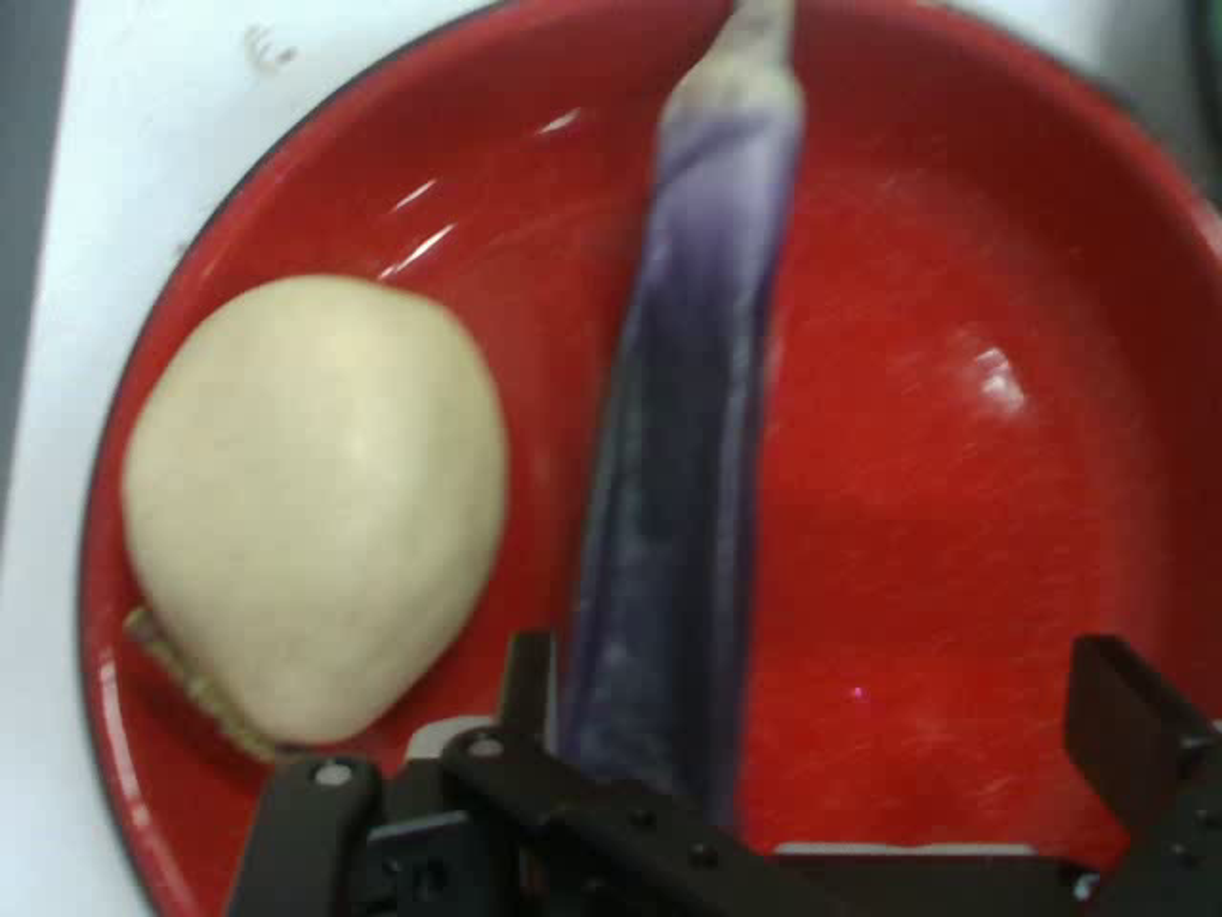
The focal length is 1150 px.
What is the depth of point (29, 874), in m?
0.27
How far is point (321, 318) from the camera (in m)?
0.21
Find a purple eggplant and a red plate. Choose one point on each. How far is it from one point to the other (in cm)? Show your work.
Purple eggplant: pixel (655, 682), depth ≈ 21.1 cm
Red plate: pixel (995, 440), depth ≈ 24.6 cm
Difference across the image ≈ 8.6 cm
Depth difference = 24.6 − 21.1 = 3.5 cm
Total distance = √(difference across the image² + depth difference²) = √(8.6² + 3.5²) = 9.3 cm
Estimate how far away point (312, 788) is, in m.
0.12
